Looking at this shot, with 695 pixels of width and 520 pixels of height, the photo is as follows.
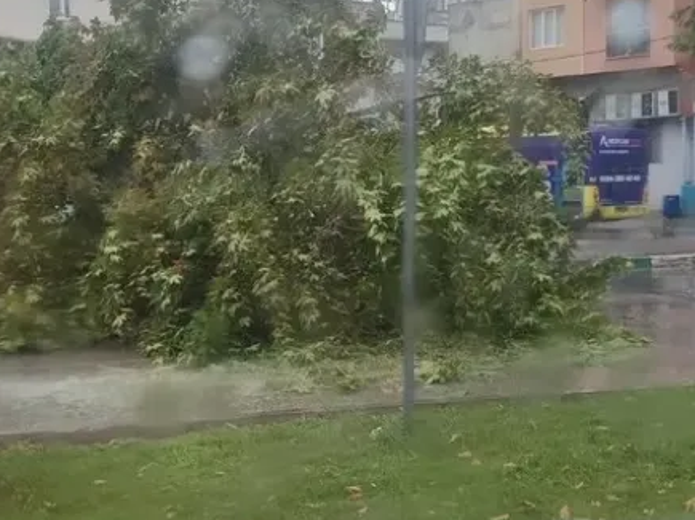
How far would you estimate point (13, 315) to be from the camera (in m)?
7.67

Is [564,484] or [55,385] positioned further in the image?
[55,385]

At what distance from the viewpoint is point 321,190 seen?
7.20 m

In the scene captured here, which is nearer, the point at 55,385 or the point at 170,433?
the point at 170,433

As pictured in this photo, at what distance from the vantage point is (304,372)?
6604 millimetres

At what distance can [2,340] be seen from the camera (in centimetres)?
765

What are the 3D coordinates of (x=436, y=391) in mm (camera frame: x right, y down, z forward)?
(463, 683, 6173)

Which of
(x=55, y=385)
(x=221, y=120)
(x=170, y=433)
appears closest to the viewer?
(x=170, y=433)

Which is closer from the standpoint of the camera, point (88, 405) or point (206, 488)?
point (206, 488)

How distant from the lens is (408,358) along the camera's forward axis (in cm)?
490

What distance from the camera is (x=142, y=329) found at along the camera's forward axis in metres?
7.55

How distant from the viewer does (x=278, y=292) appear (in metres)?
6.99

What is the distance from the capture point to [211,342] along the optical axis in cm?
702

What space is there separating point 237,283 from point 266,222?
41cm

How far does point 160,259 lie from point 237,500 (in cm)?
347

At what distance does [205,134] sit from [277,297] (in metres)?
1.41

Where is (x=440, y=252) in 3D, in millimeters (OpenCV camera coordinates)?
(563, -44, 7250)

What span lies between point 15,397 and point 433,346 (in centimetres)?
239

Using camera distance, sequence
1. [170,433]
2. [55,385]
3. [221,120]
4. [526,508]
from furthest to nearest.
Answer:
[221,120] > [55,385] > [170,433] > [526,508]

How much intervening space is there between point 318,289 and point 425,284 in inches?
26.3

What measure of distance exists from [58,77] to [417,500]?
18.1ft

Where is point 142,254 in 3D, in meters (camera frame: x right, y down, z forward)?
(-1.28, -0.03, 7.54)

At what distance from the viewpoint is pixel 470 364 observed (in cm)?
671
